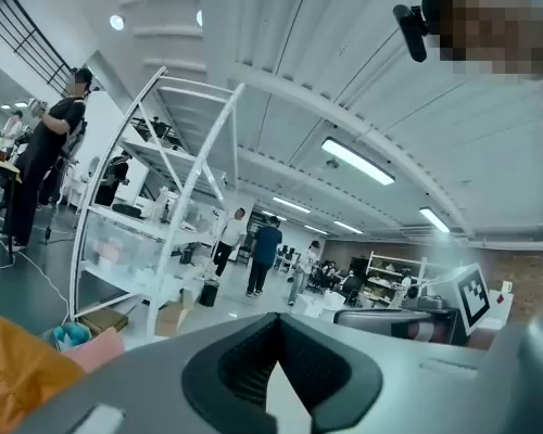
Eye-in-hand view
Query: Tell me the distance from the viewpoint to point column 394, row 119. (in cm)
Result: 153.1 cm
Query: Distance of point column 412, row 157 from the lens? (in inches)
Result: 75.3 in
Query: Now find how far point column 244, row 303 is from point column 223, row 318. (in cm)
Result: 74.4 cm
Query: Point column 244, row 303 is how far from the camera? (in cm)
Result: 256.4 cm
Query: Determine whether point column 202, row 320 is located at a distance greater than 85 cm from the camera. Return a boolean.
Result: true
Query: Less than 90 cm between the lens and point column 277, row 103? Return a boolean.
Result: false
